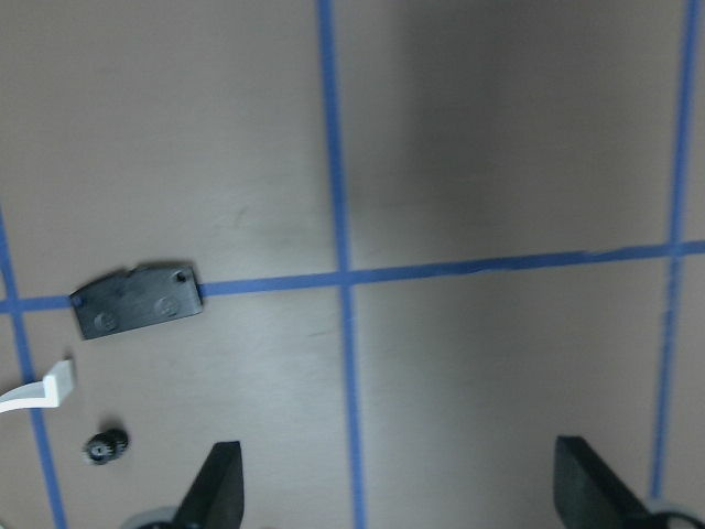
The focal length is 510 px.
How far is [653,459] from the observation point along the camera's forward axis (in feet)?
1.480

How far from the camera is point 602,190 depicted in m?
0.409

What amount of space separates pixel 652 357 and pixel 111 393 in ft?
1.517

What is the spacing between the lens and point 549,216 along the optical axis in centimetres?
41.3

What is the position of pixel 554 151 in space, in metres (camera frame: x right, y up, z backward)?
(0.157, 0.091, -0.404)

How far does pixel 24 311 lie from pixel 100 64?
210 millimetres

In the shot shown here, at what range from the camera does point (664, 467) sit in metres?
0.453

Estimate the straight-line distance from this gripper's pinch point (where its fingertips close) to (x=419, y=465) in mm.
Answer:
315

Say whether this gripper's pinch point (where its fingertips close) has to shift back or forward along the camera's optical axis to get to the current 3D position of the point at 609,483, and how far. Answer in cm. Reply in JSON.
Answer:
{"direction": "back", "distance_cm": 4.3}

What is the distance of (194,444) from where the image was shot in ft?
1.458

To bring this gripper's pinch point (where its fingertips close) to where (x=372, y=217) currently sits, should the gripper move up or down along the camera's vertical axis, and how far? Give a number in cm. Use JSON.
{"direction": "up", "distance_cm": 9.7}

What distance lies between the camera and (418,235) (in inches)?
16.31

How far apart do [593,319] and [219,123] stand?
343mm

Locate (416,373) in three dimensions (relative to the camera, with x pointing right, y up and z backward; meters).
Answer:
(0.052, -0.091, -0.435)

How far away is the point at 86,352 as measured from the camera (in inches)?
16.89

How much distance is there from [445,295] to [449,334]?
0.110 feet

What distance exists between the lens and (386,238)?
41.4 centimetres

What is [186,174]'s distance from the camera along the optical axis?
15.93 inches

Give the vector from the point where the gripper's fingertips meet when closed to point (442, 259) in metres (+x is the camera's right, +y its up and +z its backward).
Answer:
(0.059, 0.063, -0.258)

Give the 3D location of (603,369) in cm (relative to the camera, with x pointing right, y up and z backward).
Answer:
(21.2, -8.8, -43.6)

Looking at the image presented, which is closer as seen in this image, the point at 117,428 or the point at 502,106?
the point at 502,106

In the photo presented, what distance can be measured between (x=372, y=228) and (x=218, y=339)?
15.9cm

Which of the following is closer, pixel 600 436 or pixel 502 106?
pixel 502 106

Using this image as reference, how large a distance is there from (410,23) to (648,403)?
374mm
